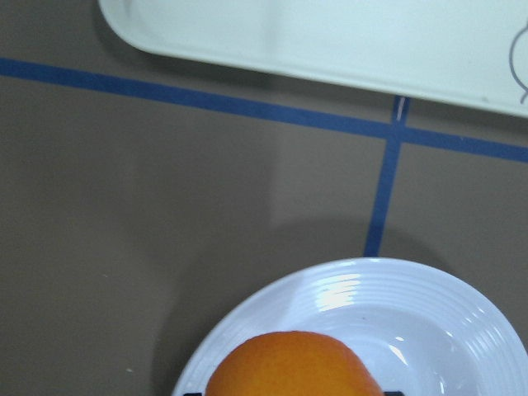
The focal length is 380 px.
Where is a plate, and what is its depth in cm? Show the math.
Position in the image: (427, 336)
Opposite edges: (215, 326), (511, 326)
Apparent size = 511 - 215 = 296 px
Real size ≈ 17.2 cm
Depth = focal length * real size / apparent size = 380 * 17.2 / 296 = 22.1 cm
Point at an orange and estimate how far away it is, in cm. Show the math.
Position in the image: (281, 363)
Opposite edges: (220, 363), (362, 363)
Apparent size = 362 - 220 = 142 px
Real size ≈ 5.5 cm
Depth = focal length * real size / apparent size = 380 * 5.5 / 142 = 14.7 cm
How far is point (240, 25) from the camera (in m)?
0.217
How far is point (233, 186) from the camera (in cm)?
22.8
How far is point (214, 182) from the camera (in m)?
0.227
